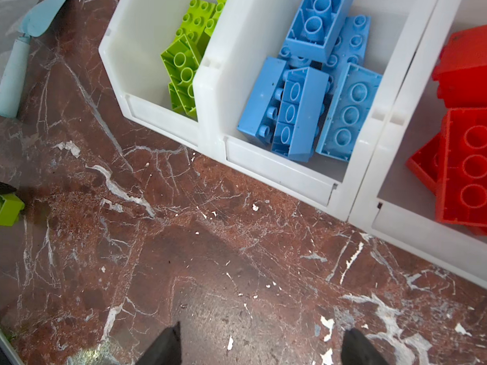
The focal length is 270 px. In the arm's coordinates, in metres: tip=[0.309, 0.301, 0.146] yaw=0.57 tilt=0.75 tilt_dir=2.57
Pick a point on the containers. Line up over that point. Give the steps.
Containers: pixel (274, 169)
Going straight down, the gripper lands at: (314, 286)
Error right in the image ≈ -0.020 m
Error up in the image ≈ 0.084 m
Image right, in the arm's axes = (cos(yaw), sin(yaw)) = (cos(0.57), sin(0.57)) = (0.842, 0.540)
Image up, in the arm's axes = (-sin(yaw), cos(yaw)) = (-0.540, 0.842)
Move = error right × image right + error up × image up = -0.020 × (0.842, 0.540) + 0.084 × (-0.540, 0.842) = (-0.062, 0.060) m
New position = tip + move = (0.309, 0.301) + (-0.062, 0.060) = (0.247, 0.361) m
Distance to move = √((-0.062)² + 0.060²) = 0.086 m
Lined up before the move (within 0.02 m)? 0.086 ≥ 0.02, so no
